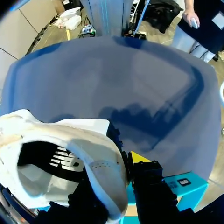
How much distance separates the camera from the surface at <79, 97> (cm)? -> Roughly 36.7 centimeters.
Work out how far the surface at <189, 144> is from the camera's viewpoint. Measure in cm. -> Roughly 32.2 centimeters.
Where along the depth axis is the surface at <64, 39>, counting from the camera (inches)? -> Roughly 50.5 inches.
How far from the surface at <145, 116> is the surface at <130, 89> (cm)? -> Roughly 11.4 centimeters.
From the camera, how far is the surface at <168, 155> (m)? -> Roughly 0.327 meters.
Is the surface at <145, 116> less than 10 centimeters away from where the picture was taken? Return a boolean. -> False
